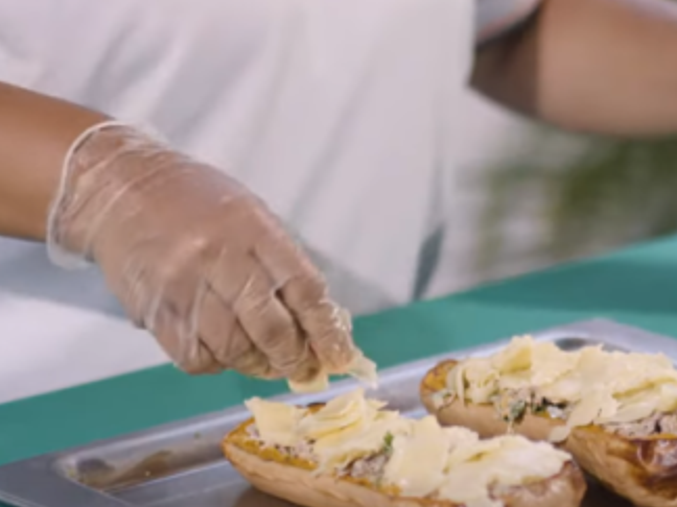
A gripper closing on the transparent plastic glove at (195, 259) needs an opening of about 0.086 meters.
From where the picture was taken, the transparent plastic glove at (195, 259) is about 1.163 meters away.
